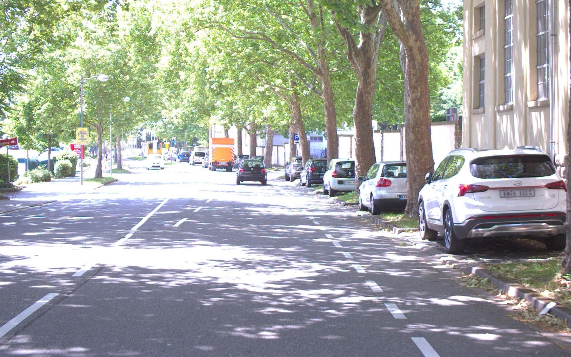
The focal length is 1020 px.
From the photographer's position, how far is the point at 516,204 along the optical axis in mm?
15621

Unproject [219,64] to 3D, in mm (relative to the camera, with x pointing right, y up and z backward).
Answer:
(-3475, 5989, -55468)

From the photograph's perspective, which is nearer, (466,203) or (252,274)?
(252,274)

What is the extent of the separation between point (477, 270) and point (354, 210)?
1593 cm

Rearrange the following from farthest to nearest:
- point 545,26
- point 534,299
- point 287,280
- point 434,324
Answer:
point 545,26 > point 287,280 > point 534,299 > point 434,324

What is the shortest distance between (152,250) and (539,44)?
44.4 feet

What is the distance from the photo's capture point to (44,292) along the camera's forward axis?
11.2 meters

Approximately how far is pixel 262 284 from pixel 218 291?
2.46 ft

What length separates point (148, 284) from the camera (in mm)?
11824

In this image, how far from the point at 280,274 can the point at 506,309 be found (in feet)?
11.8

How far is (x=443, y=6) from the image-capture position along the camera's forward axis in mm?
37633

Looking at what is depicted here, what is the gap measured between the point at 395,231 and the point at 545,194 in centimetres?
605

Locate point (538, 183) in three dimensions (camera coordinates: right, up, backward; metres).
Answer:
(3.91, -0.13, -15.62)

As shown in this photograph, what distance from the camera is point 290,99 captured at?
63.0m

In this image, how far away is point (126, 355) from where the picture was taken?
25.9 ft

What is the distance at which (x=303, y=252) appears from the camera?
1641cm

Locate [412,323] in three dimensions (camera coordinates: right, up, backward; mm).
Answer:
(1208, -1388, -9584)

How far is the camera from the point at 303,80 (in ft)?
192

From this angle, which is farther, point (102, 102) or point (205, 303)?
point (102, 102)

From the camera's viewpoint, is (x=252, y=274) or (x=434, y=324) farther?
(x=252, y=274)

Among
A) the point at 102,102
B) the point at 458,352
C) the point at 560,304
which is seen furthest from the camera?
the point at 102,102

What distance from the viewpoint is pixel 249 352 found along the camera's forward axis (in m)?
8.02

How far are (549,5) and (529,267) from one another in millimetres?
13672
